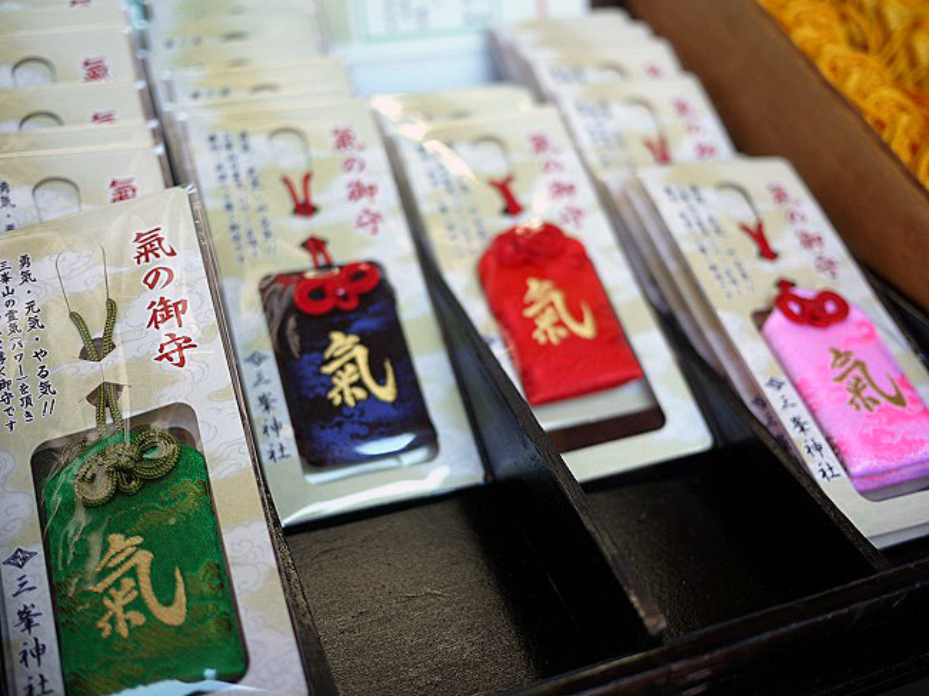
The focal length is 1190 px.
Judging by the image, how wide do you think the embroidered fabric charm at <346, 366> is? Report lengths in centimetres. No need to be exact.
4 cm
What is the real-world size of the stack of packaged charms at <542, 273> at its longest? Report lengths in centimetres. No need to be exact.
14 cm
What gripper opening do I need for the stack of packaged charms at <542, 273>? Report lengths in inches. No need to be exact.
2 in
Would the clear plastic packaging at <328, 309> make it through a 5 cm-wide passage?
nope
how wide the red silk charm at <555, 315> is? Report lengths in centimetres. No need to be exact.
3 cm
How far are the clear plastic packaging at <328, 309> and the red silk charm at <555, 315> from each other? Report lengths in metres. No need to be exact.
0.07 m
